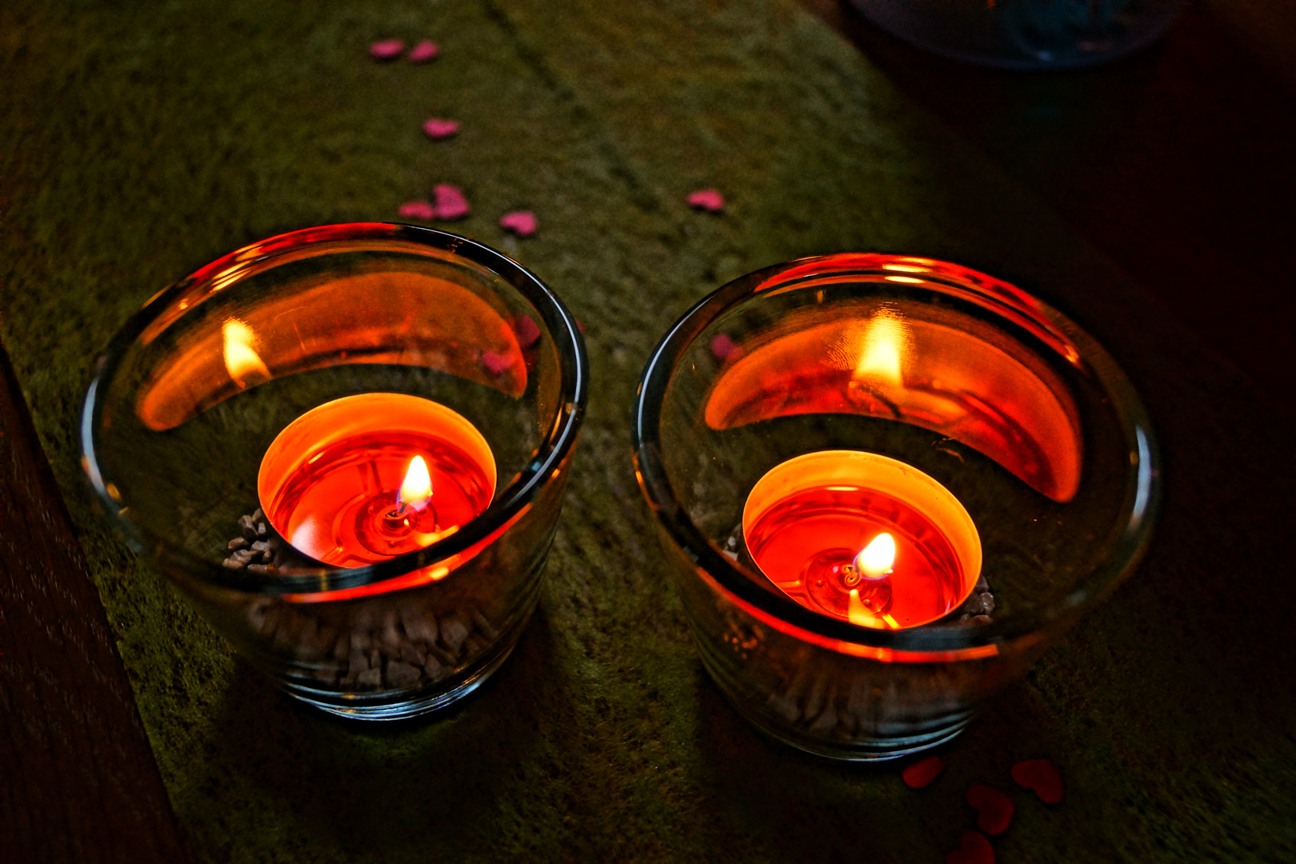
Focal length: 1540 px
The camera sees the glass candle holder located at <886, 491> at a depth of 0.26m.
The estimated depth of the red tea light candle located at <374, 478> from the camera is 0.26m.
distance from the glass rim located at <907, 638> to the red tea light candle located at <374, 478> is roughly 0.10m
